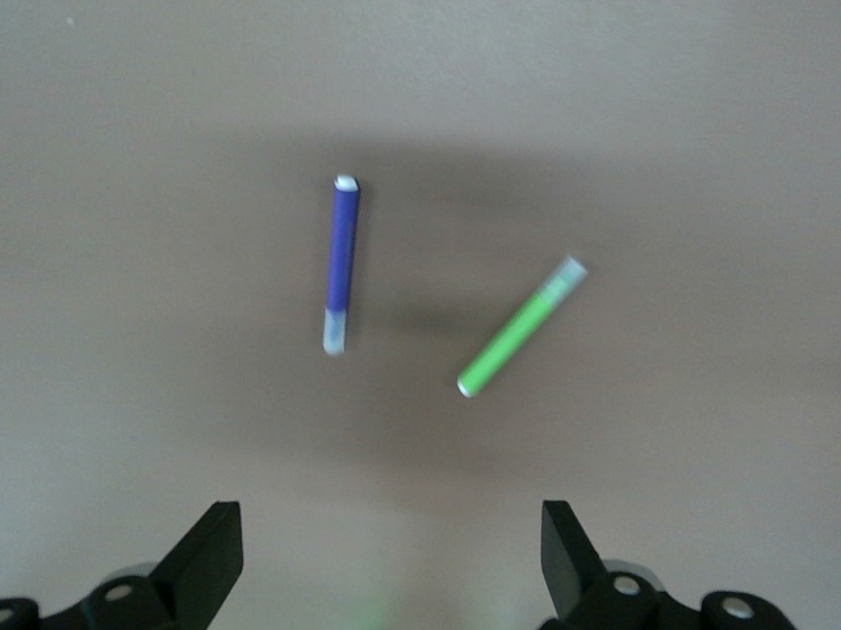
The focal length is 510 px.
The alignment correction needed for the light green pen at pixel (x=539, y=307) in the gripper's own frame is 91 mm to the right and 54 mm up.
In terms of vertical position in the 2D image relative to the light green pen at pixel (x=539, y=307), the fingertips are further down.
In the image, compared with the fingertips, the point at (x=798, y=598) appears lower.
